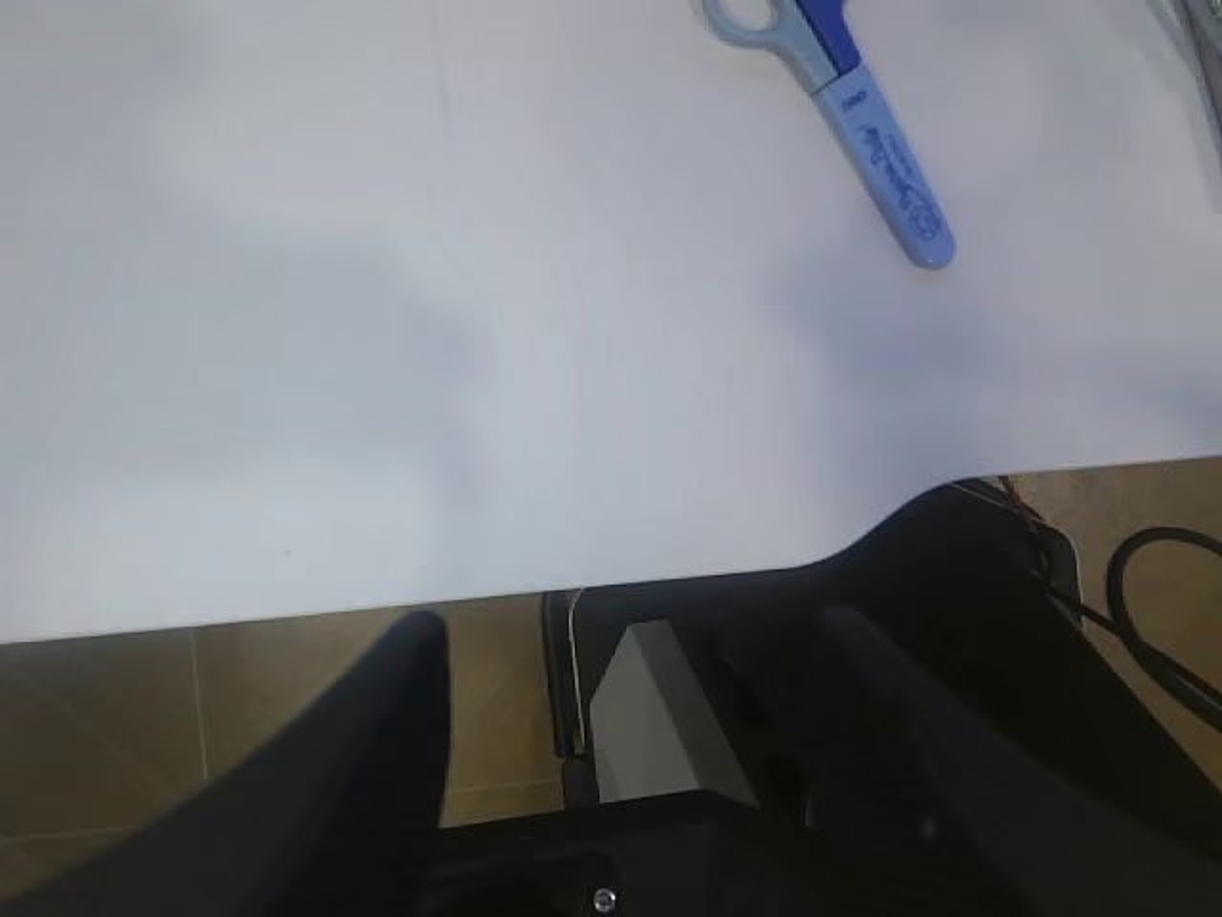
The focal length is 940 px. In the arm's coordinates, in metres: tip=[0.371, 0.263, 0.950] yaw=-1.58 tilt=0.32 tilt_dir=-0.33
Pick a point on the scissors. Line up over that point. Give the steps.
Scissors: pixel (808, 33)
Where the gripper would land: (562, 490)
Gap right in the image: about 0.076 m
Gap up in the image: about 0.145 m
Image right, in the arm's axes = (cos(yaw), sin(yaw)) = (cos(-1.58), sin(-1.58)) = (-0.009, -1.000)
Image up, in the arm's axes = (-sin(yaw), cos(yaw)) = (1.000, -0.009)
Move = gap right * image right + gap up * image up = 0.076 * (-0.009, -1.000) + 0.145 * (1.000, -0.009) = (0.144, -0.077) m
Goal = tip + move = (0.371, 0.263) + (0.144, -0.077) = (0.515, 0.186) m
Length of the move = sqrt(0.144^2 + (-0.077)^2) = 0.163 m
Already lined up (within 0.02 m)? 0.163 >= 0.02, so no
